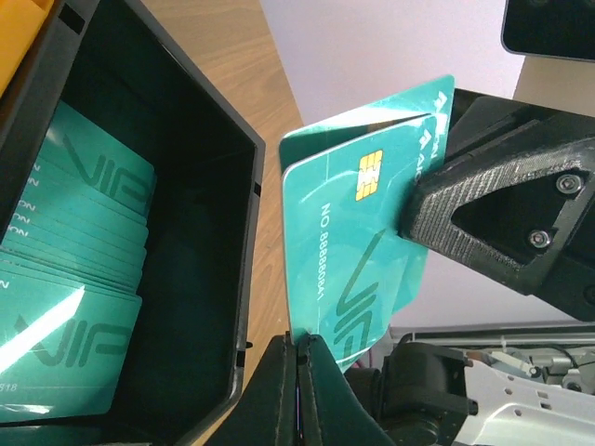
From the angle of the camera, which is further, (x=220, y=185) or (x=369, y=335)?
(x=220, y=185)

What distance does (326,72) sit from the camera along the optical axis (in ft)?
1.621

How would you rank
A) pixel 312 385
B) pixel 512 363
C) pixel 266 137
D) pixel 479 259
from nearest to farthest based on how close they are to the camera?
pixel 312 385 < pixel 479 259 < pixel 266 137 < pixel 512 363

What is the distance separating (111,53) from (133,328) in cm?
13.4

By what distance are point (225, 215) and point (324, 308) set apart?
0.110 metres

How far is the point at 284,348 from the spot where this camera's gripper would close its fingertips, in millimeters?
14

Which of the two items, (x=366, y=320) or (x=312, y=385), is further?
(x=366, y=320)

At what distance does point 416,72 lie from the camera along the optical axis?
46.5cm

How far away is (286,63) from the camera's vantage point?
1.643 ft

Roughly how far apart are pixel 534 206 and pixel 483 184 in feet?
0.111

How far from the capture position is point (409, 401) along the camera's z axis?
0.326 m

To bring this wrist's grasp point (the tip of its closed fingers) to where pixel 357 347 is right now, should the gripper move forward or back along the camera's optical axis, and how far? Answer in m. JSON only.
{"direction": "forward", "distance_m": 0.030}

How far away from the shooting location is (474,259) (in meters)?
0.117

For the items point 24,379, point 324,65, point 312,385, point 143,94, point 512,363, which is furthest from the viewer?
point 512,363

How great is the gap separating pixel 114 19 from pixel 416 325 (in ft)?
2.322

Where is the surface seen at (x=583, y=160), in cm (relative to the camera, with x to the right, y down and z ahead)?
(8.7, -2.0, 10.9)

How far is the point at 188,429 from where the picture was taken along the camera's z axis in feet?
0.514

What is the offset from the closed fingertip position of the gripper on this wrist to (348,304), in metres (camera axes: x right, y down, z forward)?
(0.015, -0.011, 0.014)

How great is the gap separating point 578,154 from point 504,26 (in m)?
0.068

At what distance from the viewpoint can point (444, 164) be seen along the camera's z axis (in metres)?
0.105

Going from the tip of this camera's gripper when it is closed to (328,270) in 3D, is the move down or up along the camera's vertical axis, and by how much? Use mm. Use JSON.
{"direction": "up", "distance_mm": 23}

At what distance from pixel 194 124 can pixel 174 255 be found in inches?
2.87

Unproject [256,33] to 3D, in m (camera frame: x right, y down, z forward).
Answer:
(-0.045, -0.218, 0.409)

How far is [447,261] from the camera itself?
0.611m

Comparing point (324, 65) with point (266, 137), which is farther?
point (324, 65)

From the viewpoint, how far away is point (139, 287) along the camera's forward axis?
20.3 cm

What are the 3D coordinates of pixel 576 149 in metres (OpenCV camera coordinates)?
(0.083, -0.023, 0.107)
